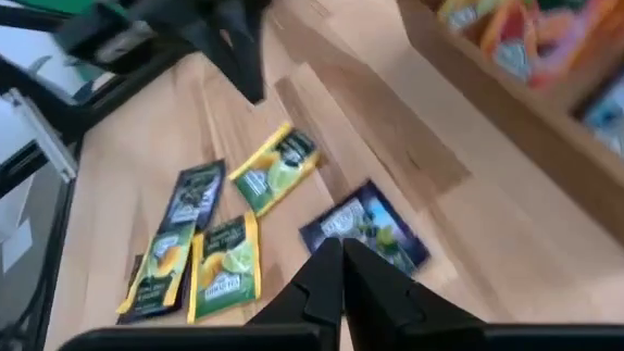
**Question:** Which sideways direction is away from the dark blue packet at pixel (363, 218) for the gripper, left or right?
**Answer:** left

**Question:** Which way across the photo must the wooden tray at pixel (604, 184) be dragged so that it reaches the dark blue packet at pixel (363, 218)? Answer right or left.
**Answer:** left

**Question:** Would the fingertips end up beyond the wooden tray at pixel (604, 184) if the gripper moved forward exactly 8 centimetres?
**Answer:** yes

